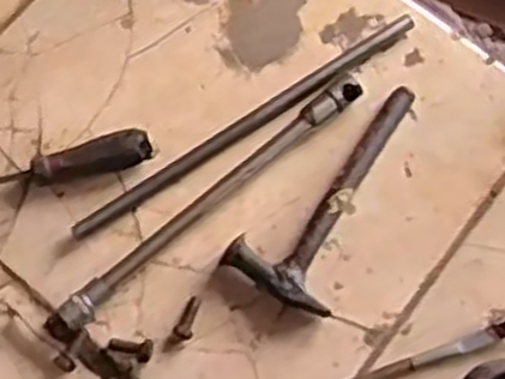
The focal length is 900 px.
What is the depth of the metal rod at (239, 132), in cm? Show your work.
Edges: (72, 236), (411, 21)
True span across the view ≈ 33.4 cm
Span in the image = √((411 - 72)² + (236 - 21)²) = 401 px
Depth = focal length · true span / span in the image = 900 · 33.4 / 401 = 75.0 cm
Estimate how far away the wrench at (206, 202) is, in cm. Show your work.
Edges: (49, 335), (353, 77)
True span across the view ≈ 31.5 cm
Span in the image = √((353 - 49)² + (335 - 77)²) = 399 px
Depth = focal length · true span / span in the image = 900 · 31.5 / 399 = 71.1 cm
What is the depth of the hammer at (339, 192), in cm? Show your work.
Edges: (402, 86), (315, 314)
True span across the view ≈ 19.5 cm
Span in the image = √((402 - 315)² + (314 - 86)²) = 244 px
Depth = focal length · true span / span in the image = 900 · 19.5 / 244 = 71.9 cm
